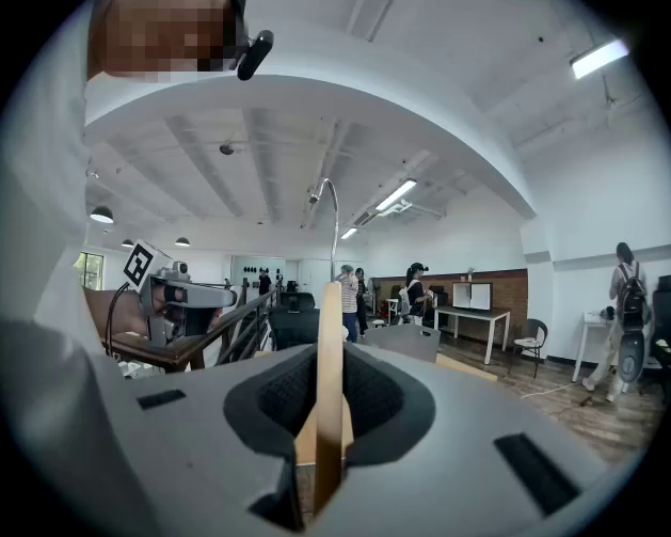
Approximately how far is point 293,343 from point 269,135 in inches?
122.15

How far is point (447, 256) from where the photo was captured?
3.226 metres

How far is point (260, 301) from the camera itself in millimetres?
1737

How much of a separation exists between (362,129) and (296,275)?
4861 mm

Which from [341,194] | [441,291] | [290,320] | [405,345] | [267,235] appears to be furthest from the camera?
[267,235]

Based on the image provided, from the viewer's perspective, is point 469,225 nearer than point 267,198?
Yes

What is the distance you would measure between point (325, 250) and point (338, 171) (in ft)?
10.829

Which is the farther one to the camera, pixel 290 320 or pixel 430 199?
pixel 430 199

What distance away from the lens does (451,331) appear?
3030mm

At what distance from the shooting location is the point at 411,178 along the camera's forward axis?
229.1 cm

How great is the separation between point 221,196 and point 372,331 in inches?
203.91

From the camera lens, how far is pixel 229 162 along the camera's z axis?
2.737 metres

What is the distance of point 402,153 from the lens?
231.3 centimetres

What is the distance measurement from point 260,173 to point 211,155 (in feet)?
3.769

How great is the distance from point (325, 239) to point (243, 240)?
3.046m

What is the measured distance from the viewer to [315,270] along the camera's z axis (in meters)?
5.874

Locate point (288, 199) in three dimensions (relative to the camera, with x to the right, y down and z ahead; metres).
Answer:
(-1.359, -2.014, 4.349)

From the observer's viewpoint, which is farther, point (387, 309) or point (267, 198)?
point (387, 309)

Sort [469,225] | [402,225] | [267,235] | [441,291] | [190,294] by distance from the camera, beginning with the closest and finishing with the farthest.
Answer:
[190,294] → [469,225] → [441,291] → [402,225] → [267,235]

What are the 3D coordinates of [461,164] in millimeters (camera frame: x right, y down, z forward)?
(996, -812, 947)

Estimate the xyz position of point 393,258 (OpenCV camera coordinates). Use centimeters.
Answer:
(191.9, -31.8, 519.1)

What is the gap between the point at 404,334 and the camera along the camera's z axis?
917 millimetres

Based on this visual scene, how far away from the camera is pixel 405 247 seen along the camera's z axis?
4.583 m
